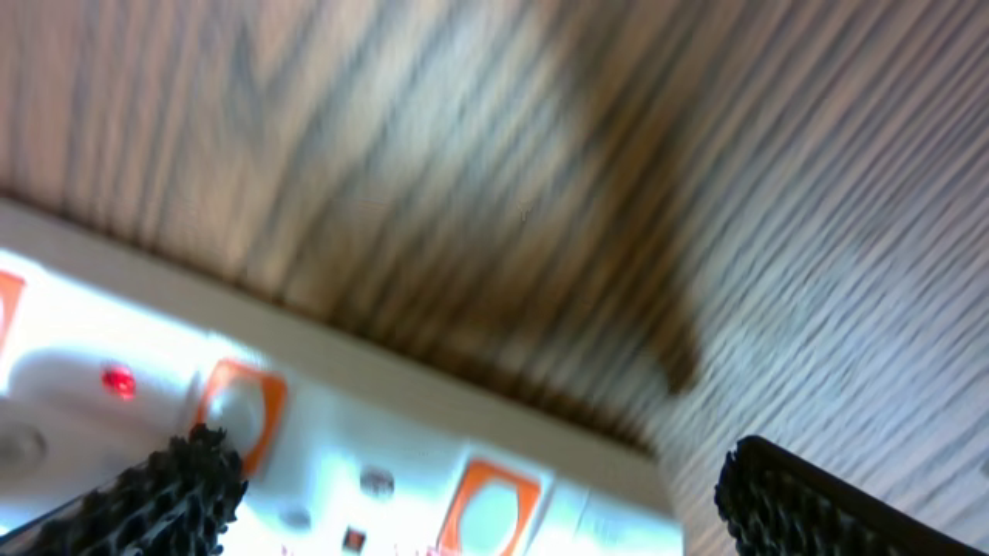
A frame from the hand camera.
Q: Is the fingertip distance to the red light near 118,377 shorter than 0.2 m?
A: Yes
